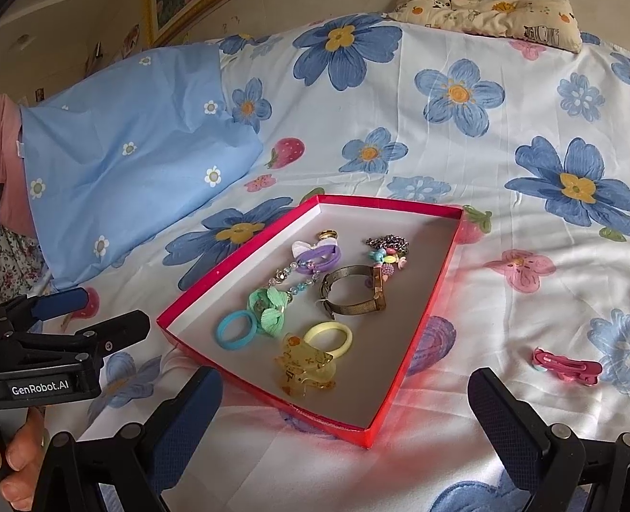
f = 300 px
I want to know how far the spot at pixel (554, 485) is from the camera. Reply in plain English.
Looks like 3.3 cm.
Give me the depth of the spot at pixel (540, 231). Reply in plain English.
About 30.2 cm from the camera.
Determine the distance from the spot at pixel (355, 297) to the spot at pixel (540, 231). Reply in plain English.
27.1 cm
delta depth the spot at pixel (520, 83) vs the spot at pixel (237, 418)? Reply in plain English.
It's 24.2 cm farther away.
